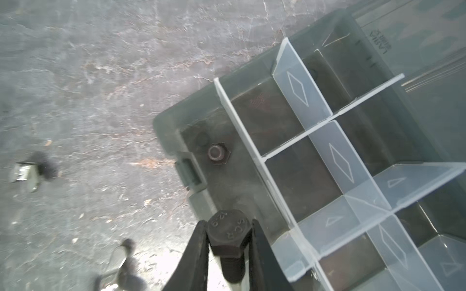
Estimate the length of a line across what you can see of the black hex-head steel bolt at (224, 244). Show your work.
Real size ≈ 1.7 cm
Edges: (209, 243), (245, 247)
Size in the image = √((245 - 209)² + (247 - 243)²) = 36 px
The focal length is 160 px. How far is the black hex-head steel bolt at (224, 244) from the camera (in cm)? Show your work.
Distance from the camera = focal length × real size / size in the image = 160 × 1.7 / 36 = 7.6 cm
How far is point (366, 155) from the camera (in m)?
0.172
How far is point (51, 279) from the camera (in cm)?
17.6
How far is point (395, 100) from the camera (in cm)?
13.8
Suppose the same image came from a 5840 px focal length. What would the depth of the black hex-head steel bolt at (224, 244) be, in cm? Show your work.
Distance from the camera = focal length × real size / size in the image = 5840 × 1.7 / 36 = 275.8 cm
